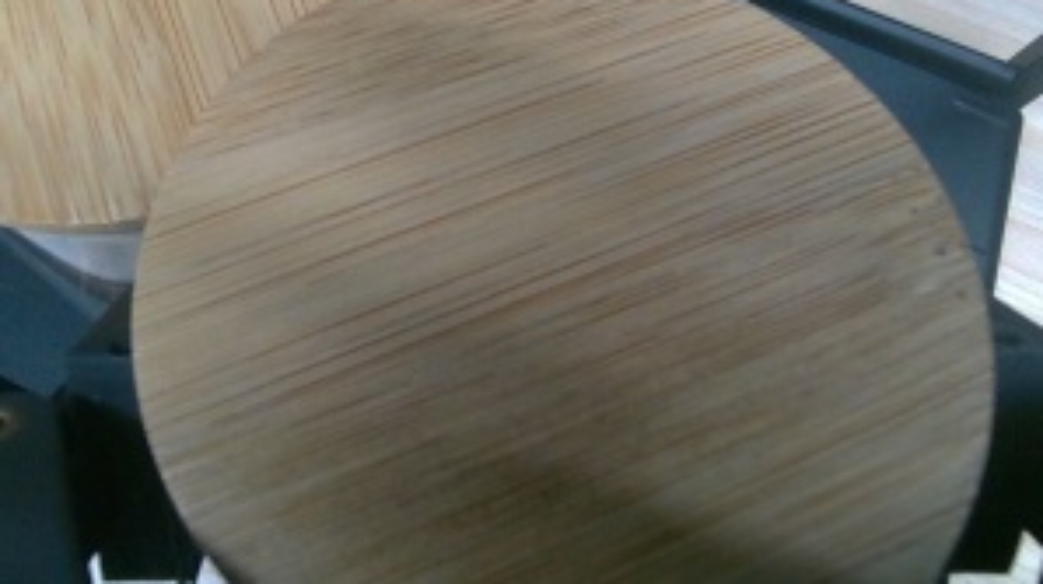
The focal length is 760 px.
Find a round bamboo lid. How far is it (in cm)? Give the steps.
Location: (565, 333)
Edges: (138, 285), (978, 285)
Apparent size = 978 - 138 = 840 px
Actual size ≈ 6.6 cm
Distance = focal length × actual size / apparent size = 760 × 6.6 / 840 = 6.0 cm
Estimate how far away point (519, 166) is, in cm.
6.3
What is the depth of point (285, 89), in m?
0.065
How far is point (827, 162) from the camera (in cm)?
6.4
